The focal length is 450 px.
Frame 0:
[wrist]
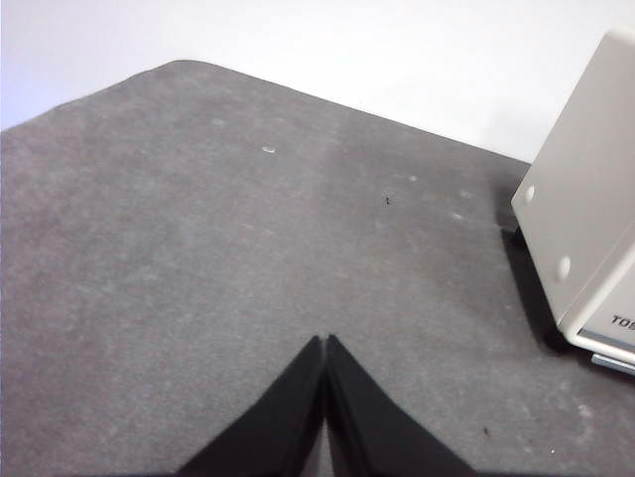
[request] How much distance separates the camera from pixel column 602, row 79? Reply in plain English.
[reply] Around 36.2 centimeters.
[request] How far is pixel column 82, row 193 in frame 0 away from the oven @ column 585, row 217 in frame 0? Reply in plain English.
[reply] About 37.3 centimeters apart.
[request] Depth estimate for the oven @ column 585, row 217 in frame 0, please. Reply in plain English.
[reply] About 32.4 centimeters from the camera.
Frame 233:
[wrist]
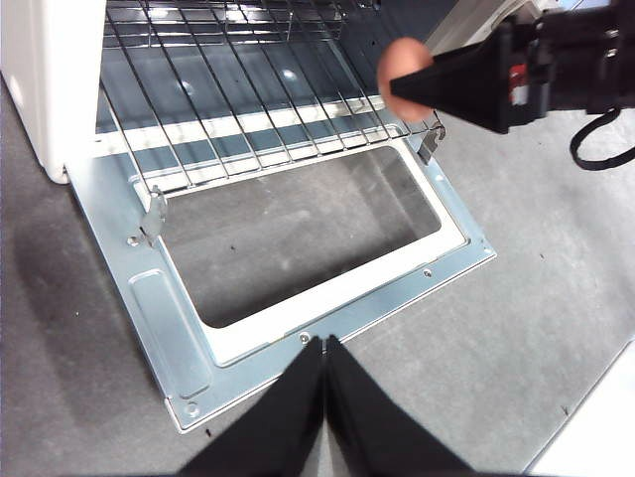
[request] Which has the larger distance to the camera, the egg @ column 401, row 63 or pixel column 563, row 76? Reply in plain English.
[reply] Farther: the egg @ column 401, row 63
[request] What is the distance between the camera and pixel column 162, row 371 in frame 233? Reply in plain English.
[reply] The depth is 23.3 centimeters.
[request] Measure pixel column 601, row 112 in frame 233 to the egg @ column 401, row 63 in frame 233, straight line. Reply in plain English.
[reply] Roughly 12.6 centimeters in a straight line.
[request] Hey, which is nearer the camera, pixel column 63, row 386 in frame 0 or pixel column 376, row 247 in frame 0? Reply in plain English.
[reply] Pixel column 63, row 386 in frame 0 is in front.
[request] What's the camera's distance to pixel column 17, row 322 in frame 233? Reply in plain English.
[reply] Maybe 24.8 centimeters.
